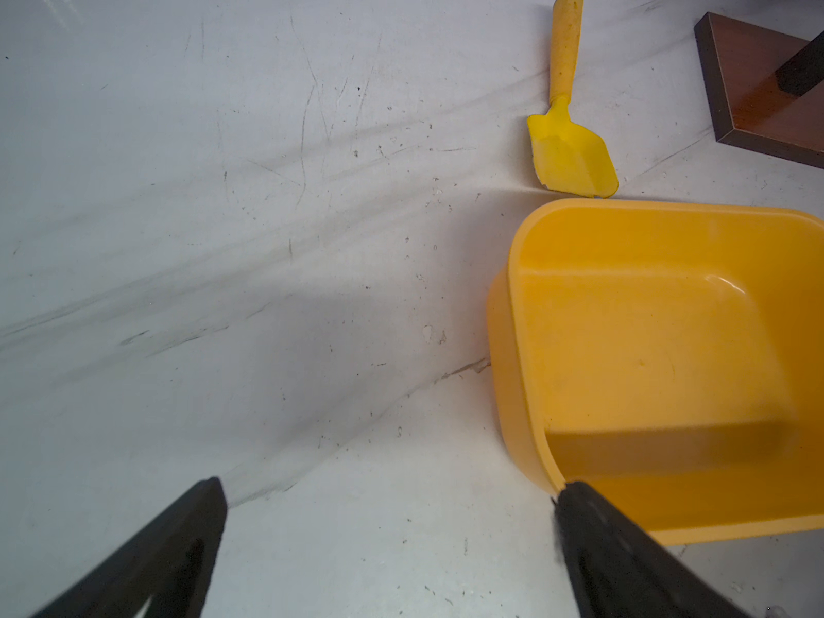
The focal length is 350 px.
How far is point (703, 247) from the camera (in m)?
0.25
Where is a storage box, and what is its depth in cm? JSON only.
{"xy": [658, 342], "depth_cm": 25.3}
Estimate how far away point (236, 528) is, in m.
0.19
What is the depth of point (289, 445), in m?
0.20
